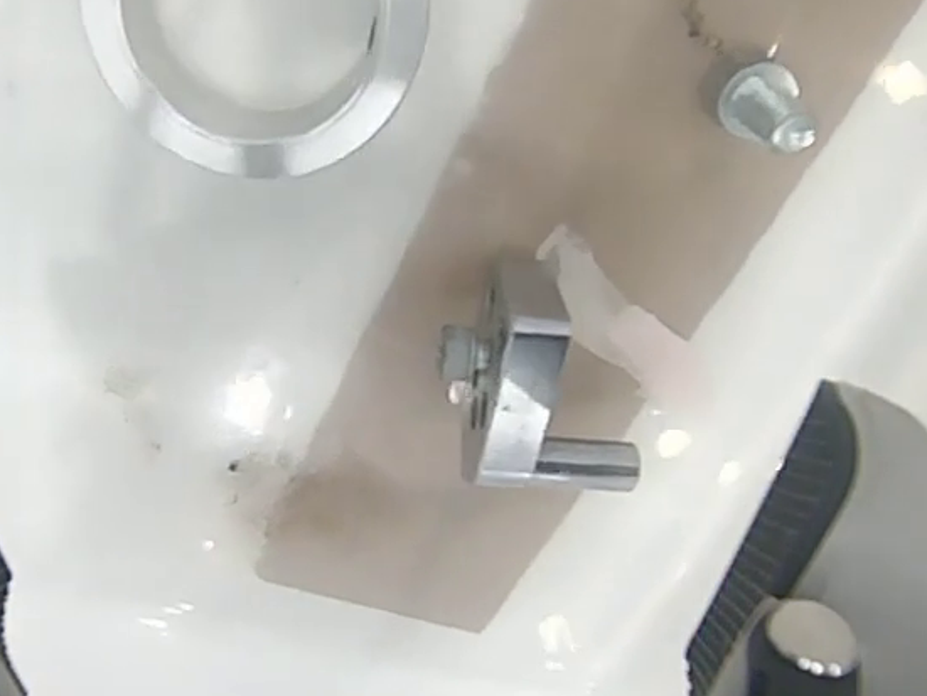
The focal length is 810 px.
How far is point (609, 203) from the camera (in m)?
0.145
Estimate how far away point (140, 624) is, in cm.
21.1
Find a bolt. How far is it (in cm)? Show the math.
Location: (762, 105)
Edges: (727, 84), (816, 128)
Span in pixels = √((816 − 727)² + (128 − 84)²) = 99 px
Real span ≈ 1.6 cm
Distance from the camera = focal length × real span / span in pixels = 810 × 1.6 / 99 = 13.1 cm
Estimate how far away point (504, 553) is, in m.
0.198
